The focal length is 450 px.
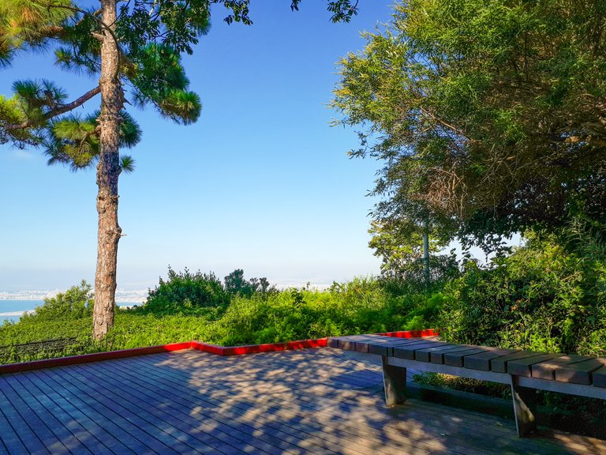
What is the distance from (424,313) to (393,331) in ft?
4.20

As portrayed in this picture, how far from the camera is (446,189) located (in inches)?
446

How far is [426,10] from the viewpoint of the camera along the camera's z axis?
33.6ft

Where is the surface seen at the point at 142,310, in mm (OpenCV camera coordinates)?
(-5614, 2883, 15680)

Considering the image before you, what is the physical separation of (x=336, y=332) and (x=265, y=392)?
3821 millimetres

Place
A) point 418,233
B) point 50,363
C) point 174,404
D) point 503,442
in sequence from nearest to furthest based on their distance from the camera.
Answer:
point 503,442, point 174,404, point 50,363, point 418,233

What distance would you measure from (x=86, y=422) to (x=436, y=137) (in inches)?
382

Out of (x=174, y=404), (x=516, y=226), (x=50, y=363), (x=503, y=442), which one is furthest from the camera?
(x=516, y=226)

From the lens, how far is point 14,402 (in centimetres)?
490

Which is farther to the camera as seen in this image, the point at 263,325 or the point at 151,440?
the point at 263,325

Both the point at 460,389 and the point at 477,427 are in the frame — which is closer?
the point at 477,427

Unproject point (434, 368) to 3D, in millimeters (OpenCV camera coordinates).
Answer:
(1128, 1209, 3850)

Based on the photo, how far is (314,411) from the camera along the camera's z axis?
14.0 feet

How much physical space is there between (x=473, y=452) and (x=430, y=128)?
954cm

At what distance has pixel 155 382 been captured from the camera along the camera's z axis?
568 cm

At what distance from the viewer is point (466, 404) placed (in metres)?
4.30

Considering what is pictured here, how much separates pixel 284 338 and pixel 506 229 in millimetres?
8561

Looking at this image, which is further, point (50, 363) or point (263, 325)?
point (263, 325)

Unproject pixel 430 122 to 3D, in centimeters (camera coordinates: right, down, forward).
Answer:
(328, -271, 1154)

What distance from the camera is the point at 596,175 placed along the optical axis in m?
11.0

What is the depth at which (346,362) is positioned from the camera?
6.82 meters

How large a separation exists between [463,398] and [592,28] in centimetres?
681

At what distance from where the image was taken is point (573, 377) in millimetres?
2904
